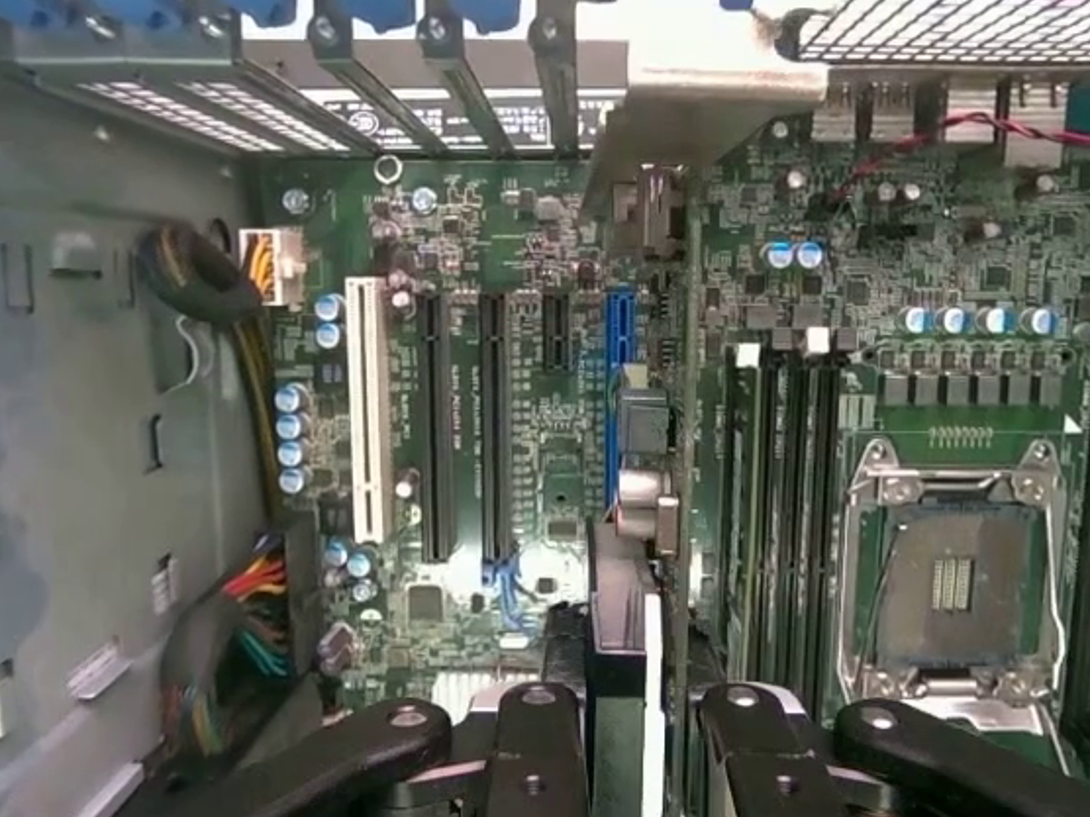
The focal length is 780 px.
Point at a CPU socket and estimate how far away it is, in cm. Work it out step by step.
Location: (949, 627)
Opposite edges: (840, 586), (1057, 586)
Apparent size = 1057 - 840 = 217 px
Actual size: about 7.6 cm
Distance = focal length * actual size / apparent size = 780 * 7.6 / 217 = 27.3 cm
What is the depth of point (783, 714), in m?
0.101
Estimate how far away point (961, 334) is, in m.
0.253
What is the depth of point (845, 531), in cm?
26.2
